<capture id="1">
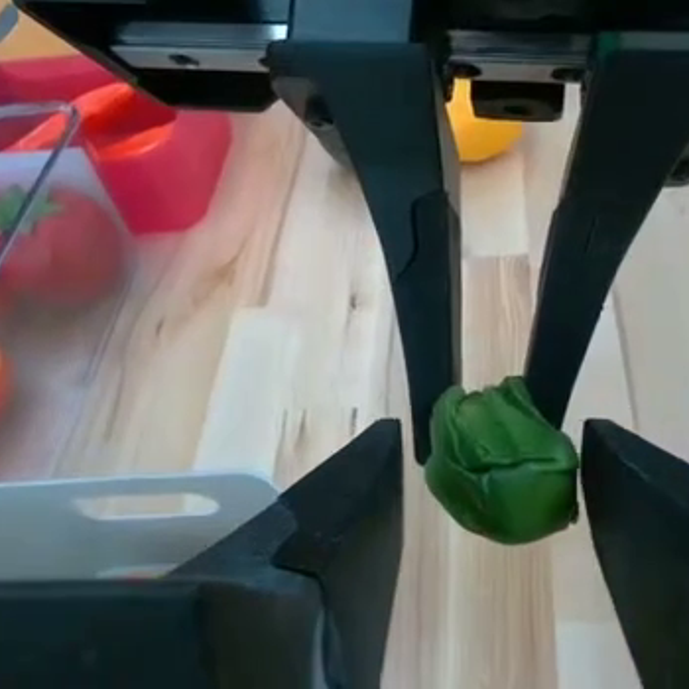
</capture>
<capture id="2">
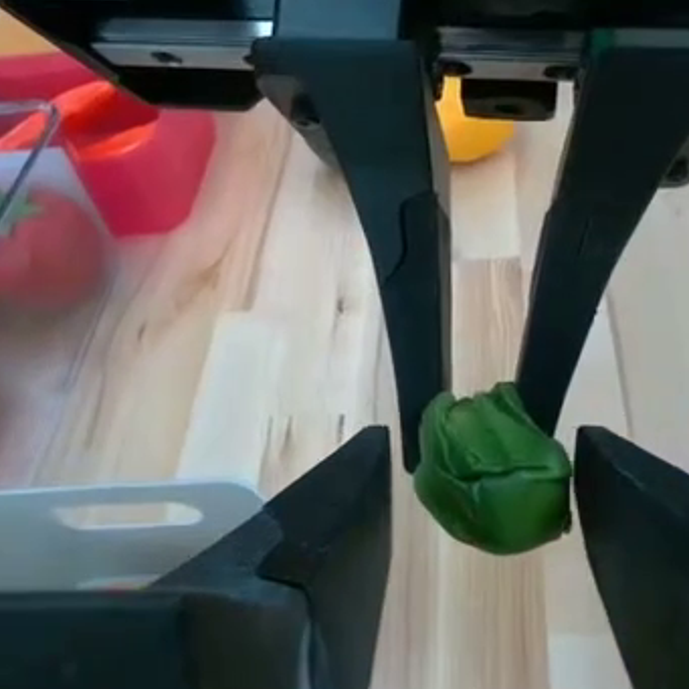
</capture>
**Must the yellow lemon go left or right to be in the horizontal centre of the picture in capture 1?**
left

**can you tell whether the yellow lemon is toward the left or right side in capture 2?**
right

